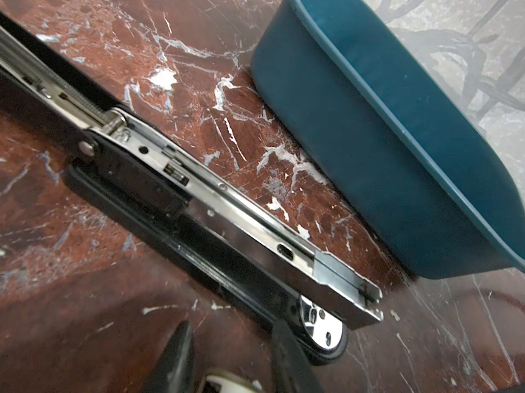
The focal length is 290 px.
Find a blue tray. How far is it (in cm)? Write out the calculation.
Position in the image: (399, 149)
Edge pixels: (277, 10), (501, 268)
Size in the image = sqrt((501 - 277)^2 + (268 - 10)^2) = 342 px
Physical size: about 20.3 cm
Distance = focal length * physical size / size in the image = 290 * 20.3 / 342 = 17.2 cm
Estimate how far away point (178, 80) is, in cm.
18.4
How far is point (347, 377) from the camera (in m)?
0.145
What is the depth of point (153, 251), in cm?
12.3
